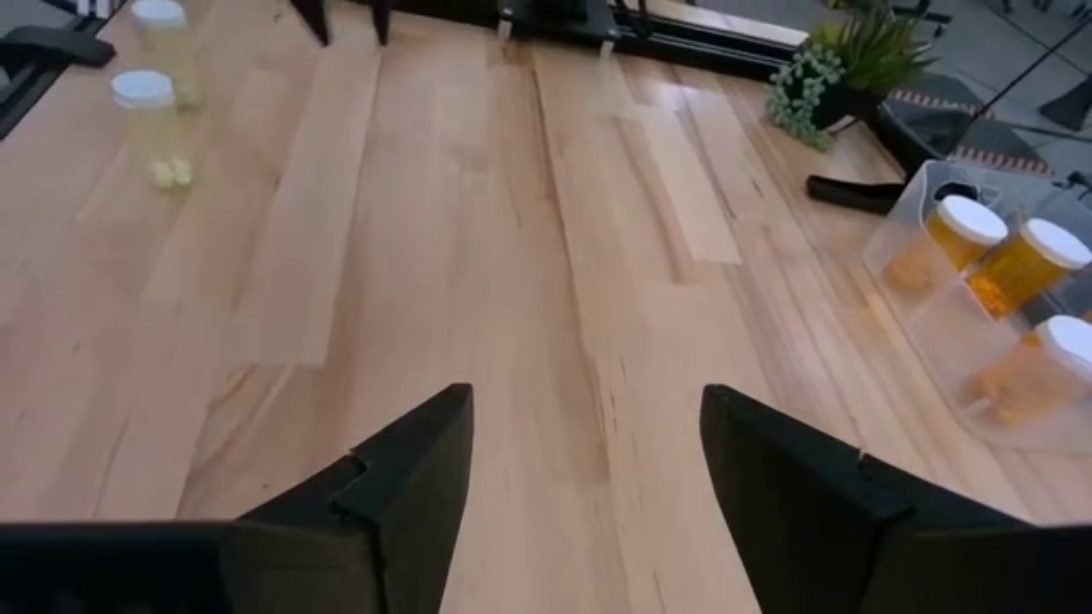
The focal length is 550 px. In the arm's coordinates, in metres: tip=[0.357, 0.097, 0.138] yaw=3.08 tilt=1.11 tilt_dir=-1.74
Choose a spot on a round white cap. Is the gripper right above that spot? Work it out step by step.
Round white cap: at (964, 214)
Where the gripper would land: (491, 607)
Gap right in the image ~ 0.303 m
Gap up in the image ~ 0.245 m
Image right, in the arm's axes = (cos(yaw), sin(yaw)) = (cos(3.08), sin(3.08)) = (-0.998, 0.062)
Image up, in the arm's axes = (-sin(yaw), cos(yaw)) = (-0.062, -0.998)
Move = gap right * image right + gap up * image up = 0.303 * (-0.998, 0.062) + 0.245 * (-0.062, -0.998) = (-0.318, -0.226) m
Goal = tip + move = (0.357, 0.097) + (-0.318, -0.226) = (0.039, -0.129) m
Distance to move = sqrt((-0.318)**2 + (-0.226)**2) = 0.390 m
Lined up (within 0.02 m)? 0.390 >= 0.02, so no
